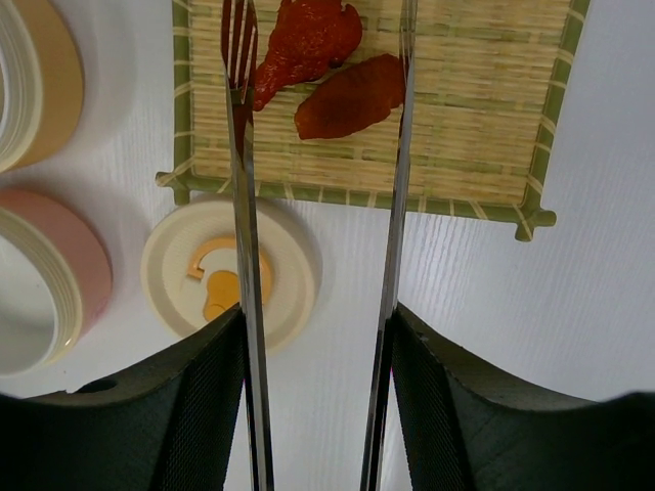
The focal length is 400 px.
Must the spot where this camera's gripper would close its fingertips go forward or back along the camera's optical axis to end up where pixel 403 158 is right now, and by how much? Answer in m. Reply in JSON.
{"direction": "forward", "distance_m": 0.079}

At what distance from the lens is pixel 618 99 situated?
0.219m

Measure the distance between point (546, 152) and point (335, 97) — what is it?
11.8 centimetres

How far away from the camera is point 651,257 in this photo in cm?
25.0

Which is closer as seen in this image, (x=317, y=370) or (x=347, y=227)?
(x=347, y=227)

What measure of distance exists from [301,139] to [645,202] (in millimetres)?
209

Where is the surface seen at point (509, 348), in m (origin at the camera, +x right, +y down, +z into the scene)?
(0.128, 0.070, 0.281)

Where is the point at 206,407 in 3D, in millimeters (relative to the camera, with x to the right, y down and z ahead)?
(-26, 34, 86)

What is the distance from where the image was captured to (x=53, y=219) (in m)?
0.243

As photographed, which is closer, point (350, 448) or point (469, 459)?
point (469, 459)

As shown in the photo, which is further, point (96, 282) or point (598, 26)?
point (96, 282)

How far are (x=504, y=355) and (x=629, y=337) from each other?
8.4cm

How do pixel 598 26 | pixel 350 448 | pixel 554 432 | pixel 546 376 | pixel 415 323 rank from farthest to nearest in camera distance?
pixel 350 448, pixel 546 376, pixel 598 26, pixel 415 323, pixel 554 432

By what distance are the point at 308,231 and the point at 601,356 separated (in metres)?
0.223

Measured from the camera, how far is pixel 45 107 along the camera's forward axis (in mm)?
204

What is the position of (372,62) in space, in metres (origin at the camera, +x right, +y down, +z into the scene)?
(0.023, -0.097, 0.209)

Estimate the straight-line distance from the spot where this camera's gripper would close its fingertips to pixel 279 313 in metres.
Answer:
0.122

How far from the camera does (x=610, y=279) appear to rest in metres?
0.257

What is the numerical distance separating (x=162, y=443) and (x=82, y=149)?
0.805 feet

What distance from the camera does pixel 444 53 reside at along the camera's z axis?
0.698 ft

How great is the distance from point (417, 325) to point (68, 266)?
0.216m

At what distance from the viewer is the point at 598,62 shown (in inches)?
8.39

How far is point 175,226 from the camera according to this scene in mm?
249

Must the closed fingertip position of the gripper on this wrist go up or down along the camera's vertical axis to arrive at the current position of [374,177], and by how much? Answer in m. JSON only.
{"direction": "up", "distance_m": 0.062}

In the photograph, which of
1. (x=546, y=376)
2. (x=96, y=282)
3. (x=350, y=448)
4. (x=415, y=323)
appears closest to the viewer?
(x=415, y=323)

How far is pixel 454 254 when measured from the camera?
25.8 centimetres

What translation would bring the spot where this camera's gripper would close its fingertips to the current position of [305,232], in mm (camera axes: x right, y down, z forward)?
(-10, -30, 109)
